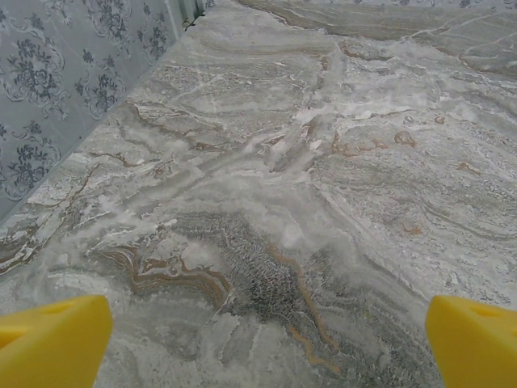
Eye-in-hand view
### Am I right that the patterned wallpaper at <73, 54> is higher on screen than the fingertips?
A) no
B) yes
B

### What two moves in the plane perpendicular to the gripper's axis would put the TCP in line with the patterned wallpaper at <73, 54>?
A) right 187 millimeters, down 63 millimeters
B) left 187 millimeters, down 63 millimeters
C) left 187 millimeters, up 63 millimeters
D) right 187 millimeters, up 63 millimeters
C

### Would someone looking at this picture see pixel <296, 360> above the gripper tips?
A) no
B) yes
A

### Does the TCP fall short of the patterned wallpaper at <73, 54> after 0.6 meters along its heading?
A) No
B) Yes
A

